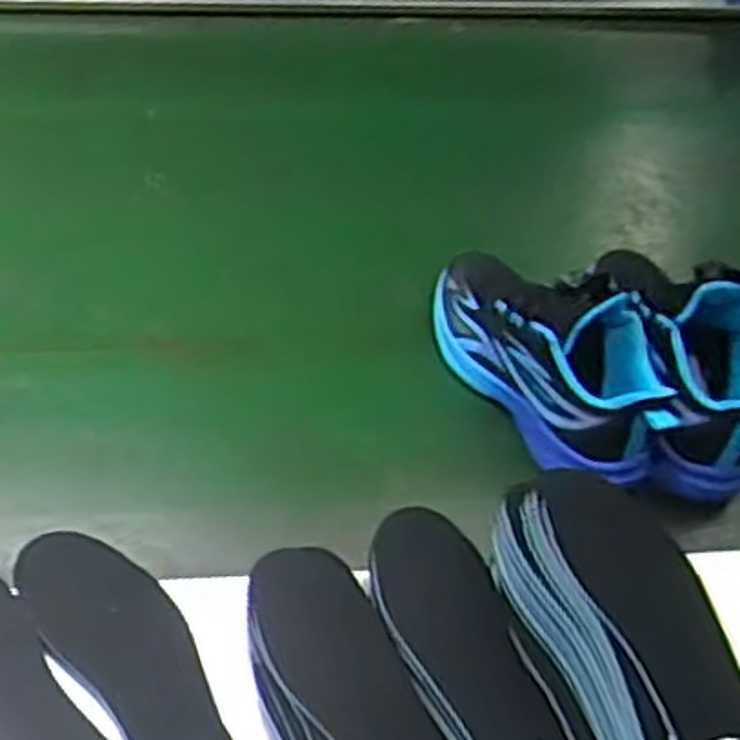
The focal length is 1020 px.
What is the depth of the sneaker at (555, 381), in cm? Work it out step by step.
Edges: (452, 259), (648, 473)
Actual size parallel to the image plane ≈ 23.1 cm
Apparent size = √((648 - 452)² + (473 - 259)²) = 290 px
Depth = focal length × actual size / apparent size = 1020 × 23.1 / 290 = 81.2 cm
